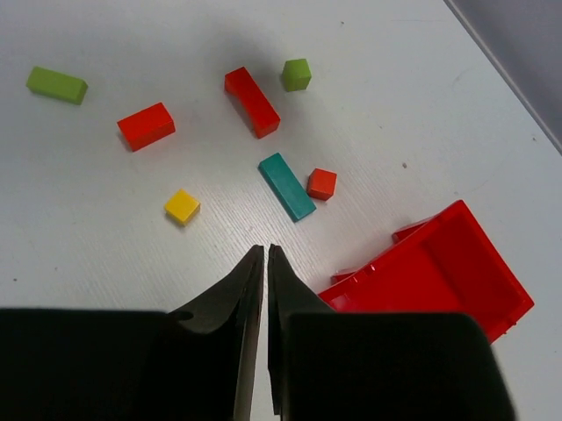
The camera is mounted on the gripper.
**Question:** If a wipe transition reveals the image starting from the right edge, is the gripper revealed after or before the yellow cube @ (182, 206)?
**Answer:** before

**Question:** To shift a zoomed-in viewing window from the red block @ (241, 85) over to the green bar @ (51, 83), would the window move left or right?
**Answer:** left

**Question:** If the green bar @ (51, 83) is handed over to where the red block @ (241, 85) sits, which way does it travel in the image, left or right?
**Answer:** right

**Question:** Suppose the yellow cube @ (182, 206) is moved to where the orange cube @ (320, 188) now sits. Which way does it go in the image, right or left?
**Answer:** right

